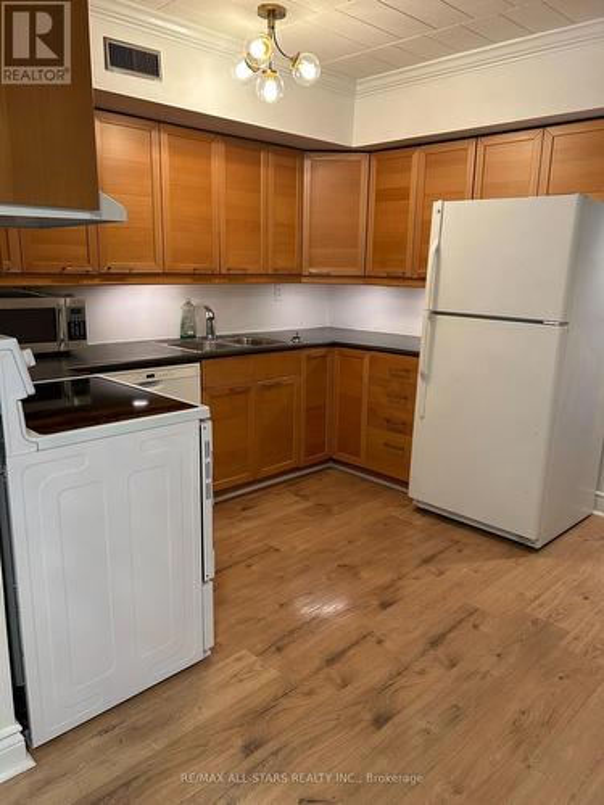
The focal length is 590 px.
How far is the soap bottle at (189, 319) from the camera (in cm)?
391.4
